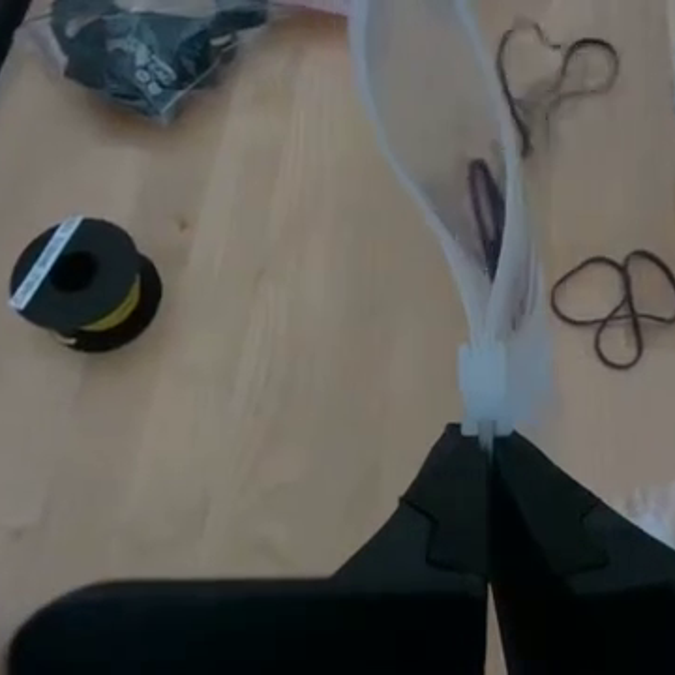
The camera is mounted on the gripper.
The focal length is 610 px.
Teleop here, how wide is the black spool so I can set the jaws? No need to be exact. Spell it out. seven centimetres
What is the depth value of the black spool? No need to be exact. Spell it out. thirty-two centimetres
